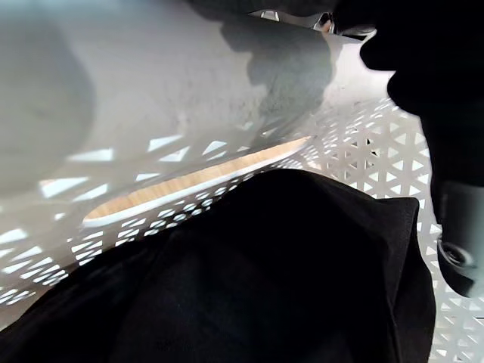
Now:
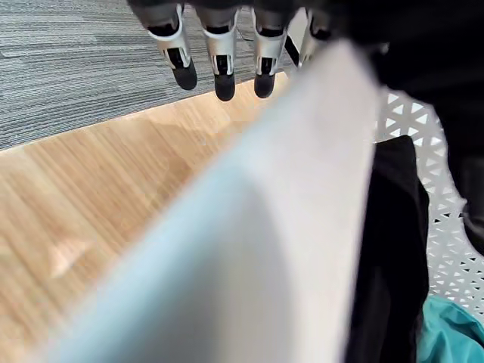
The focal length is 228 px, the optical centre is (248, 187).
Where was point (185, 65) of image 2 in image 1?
moved
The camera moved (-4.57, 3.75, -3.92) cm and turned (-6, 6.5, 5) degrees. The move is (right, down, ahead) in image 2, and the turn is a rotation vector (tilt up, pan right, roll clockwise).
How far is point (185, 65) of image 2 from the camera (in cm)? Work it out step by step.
Match in image 1: it moved, so can't triangulate
Depth by eye ≈ 13.8 cm
